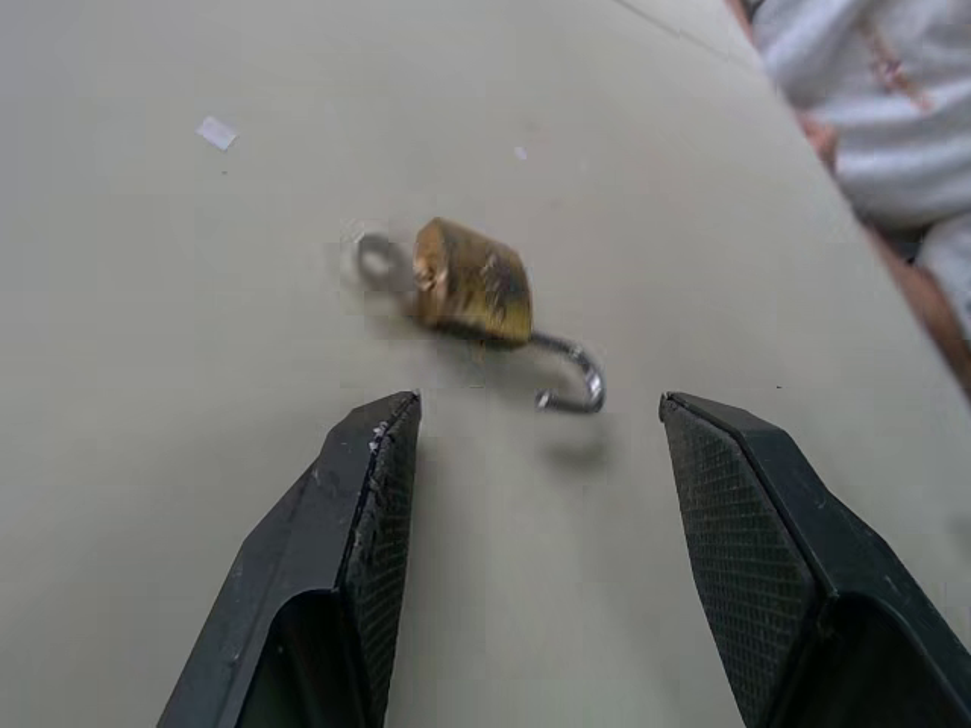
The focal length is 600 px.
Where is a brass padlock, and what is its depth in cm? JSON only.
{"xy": [471, 276], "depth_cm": 11.5}
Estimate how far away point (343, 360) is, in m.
0.105
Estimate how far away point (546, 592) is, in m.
0.106
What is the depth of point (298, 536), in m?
0.064
